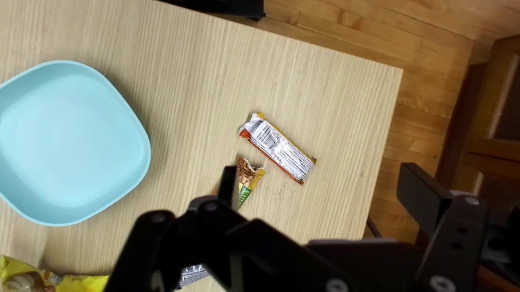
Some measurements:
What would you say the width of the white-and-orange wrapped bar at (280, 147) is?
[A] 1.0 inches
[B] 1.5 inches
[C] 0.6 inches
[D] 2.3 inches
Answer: B
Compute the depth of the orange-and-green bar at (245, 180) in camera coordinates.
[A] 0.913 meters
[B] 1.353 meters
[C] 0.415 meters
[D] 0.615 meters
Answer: C
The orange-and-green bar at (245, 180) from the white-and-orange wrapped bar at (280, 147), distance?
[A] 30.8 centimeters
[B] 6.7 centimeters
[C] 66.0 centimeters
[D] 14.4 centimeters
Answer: B
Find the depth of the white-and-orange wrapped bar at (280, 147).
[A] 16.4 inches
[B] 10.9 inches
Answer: A
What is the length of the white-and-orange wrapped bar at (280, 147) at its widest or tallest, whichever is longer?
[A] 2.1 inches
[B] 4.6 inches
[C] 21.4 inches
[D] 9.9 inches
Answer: B
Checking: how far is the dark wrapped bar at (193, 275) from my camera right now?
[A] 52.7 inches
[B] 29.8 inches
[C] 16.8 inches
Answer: C
